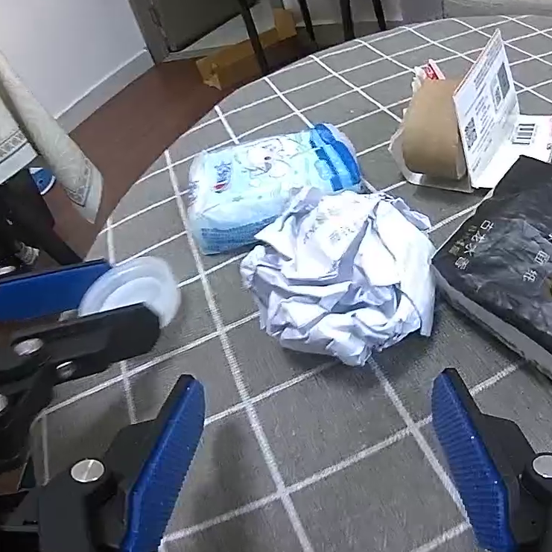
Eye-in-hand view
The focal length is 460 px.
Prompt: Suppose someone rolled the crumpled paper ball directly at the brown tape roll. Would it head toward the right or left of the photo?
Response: Right.

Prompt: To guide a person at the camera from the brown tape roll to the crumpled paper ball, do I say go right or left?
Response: Left.

